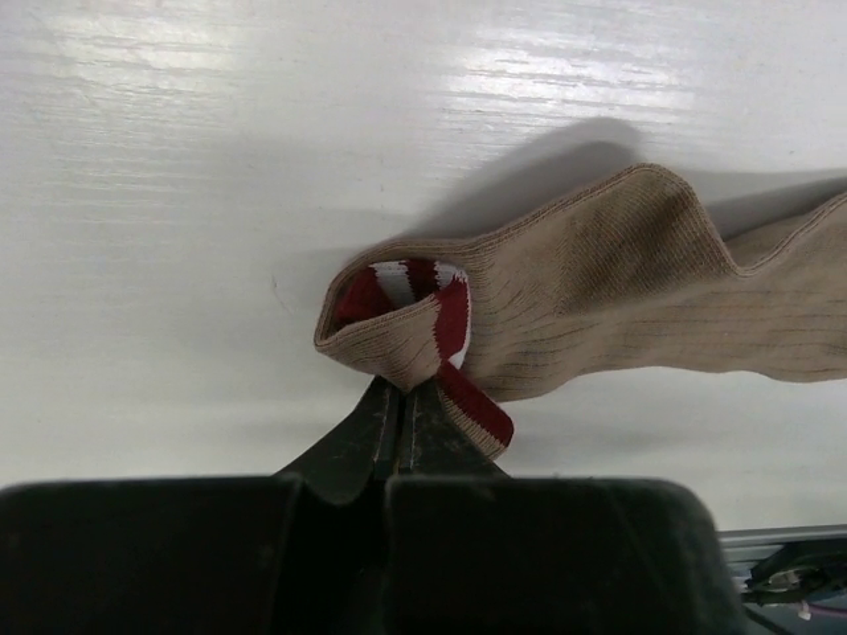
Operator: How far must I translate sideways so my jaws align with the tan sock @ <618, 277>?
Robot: 6 centimeters right
